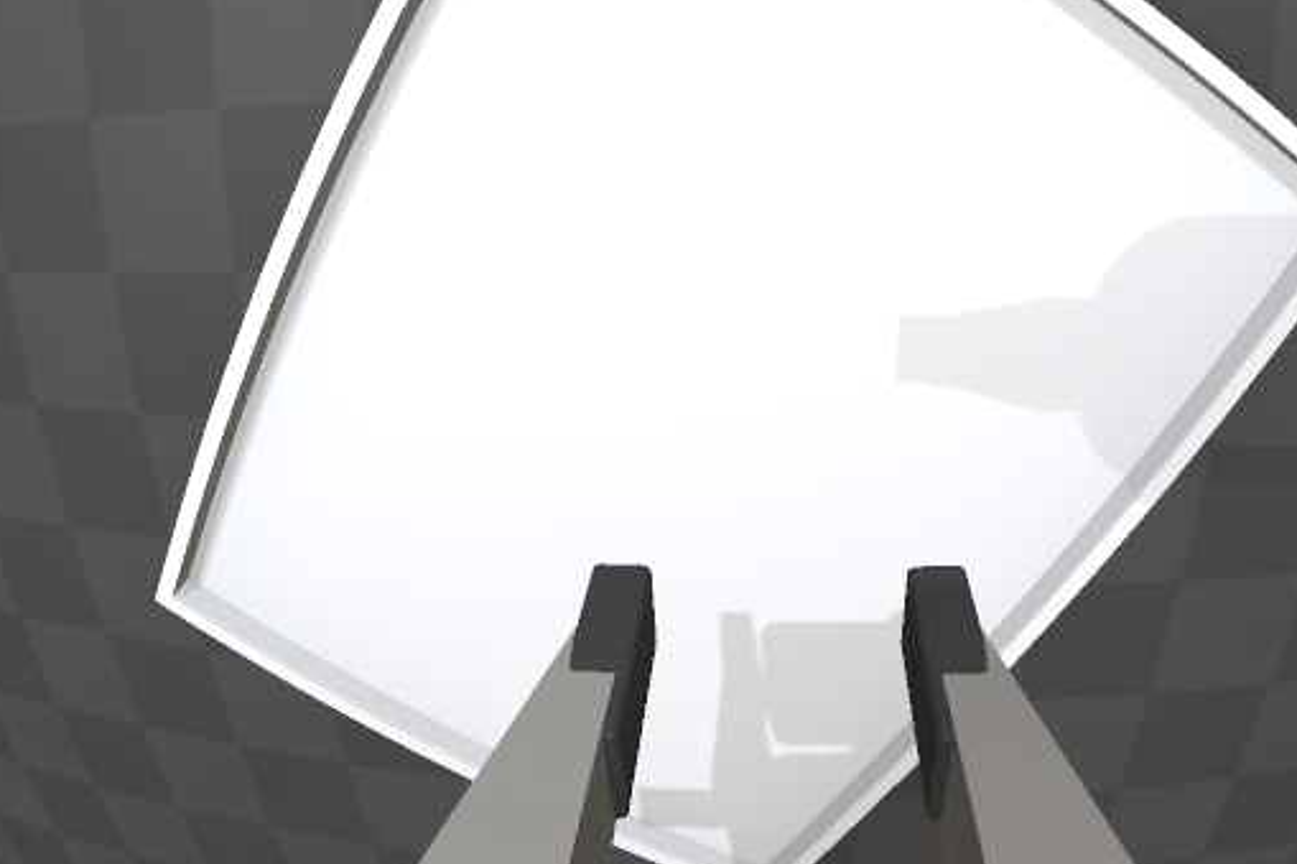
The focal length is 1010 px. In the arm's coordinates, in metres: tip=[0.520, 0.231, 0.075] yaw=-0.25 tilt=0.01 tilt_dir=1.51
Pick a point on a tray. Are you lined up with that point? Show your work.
Tray: pixel (730, 289)
Where the gripper would land: (781, 344)
Gap right in the image ≈ -0.010 m
Gap up in the image ≈ 0.012 m
Image right, in the arm's axes = (cos(yaw), sin(yaw)) = (cos(-0.25), sin(-0.25)) = (0.969, -0.247)
Image up, in the arm's axes = (-sin(yaw), cos(yaw)) = (0.247, 0.969)
Move = gap right × image right + gap up × image up = -0.010 × (0.969, -0.247) + 0.012 × (0.247, 0.969) = (-0.007, 0.014) m
Target = tip + move = (0.520, 0.231) + (-0.007, 0.014) = (0.513, 0.245) m
Length of the move = √((-0.007)² + 0.014²) = 0.016 m
Lined up (within 0.02 m)? 0.016 < 0.02, so yes
